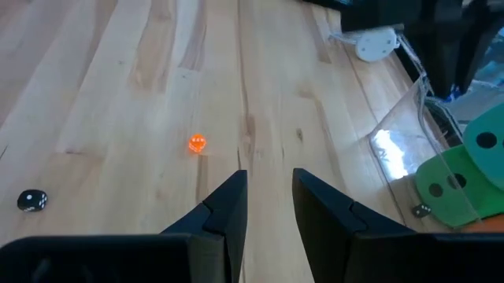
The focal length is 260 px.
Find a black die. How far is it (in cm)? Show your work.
Location: (32, 200)
Edge pixels: (32, 189), (32, 211)
Span in the image = 211 - 189 = 22 px
Physical span ~ 1.7 cm
Distance from the camera = focal length * physical span / span in the image = 260 * 1.7 / 22 = 20.1 cm
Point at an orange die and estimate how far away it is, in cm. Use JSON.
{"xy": [197, 141], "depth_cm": 26.7}
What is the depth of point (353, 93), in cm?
42.0
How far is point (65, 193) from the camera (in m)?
0.22
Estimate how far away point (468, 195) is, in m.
0.28
